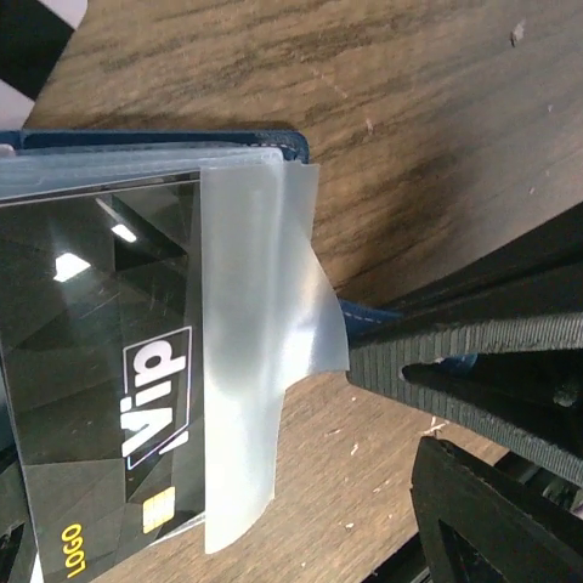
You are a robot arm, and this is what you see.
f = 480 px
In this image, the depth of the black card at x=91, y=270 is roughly 7.5 cm.
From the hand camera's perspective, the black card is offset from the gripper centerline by 4.4 cm up.
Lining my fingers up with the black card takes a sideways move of 2.2 cm left.
